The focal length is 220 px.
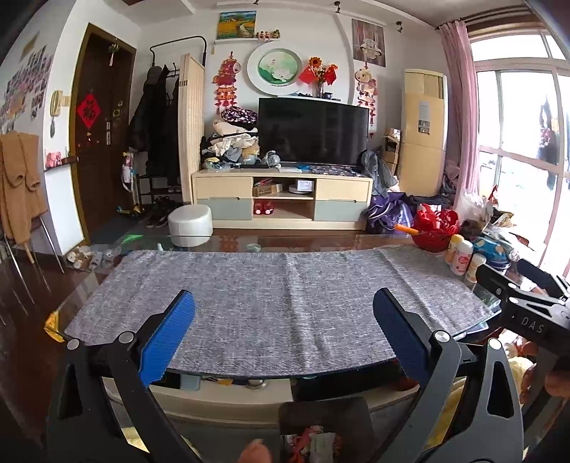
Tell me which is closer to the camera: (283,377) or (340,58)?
(283,377)

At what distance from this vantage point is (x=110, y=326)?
307 millimetres

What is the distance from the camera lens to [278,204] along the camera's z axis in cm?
197.3

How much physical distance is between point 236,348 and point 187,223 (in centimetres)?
113.1

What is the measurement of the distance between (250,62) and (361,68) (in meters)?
1.148

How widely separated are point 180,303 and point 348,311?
39.6 centimetres

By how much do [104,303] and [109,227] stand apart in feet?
6.265

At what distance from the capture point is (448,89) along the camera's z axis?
143.1cm

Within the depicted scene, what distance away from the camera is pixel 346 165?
6.704ft

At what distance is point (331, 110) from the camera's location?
1.856 m

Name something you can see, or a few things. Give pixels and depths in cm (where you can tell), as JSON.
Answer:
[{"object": "dark brown bin", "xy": [322, 424]}, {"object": "grey cloth", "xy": [271, 296], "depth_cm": 46.6}, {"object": "white round stool", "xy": [191, 224], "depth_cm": 130.3}]

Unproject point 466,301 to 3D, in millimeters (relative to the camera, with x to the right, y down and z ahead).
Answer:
(477, 189, 408)

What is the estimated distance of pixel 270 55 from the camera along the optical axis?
1693 millimetres

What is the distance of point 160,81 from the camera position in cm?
155.5

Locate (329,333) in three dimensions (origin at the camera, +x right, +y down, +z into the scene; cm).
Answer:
(7.9, 19.2, 36.5)

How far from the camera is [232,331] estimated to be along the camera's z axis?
0.361m

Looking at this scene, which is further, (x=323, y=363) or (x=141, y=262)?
(x=141, y=262)
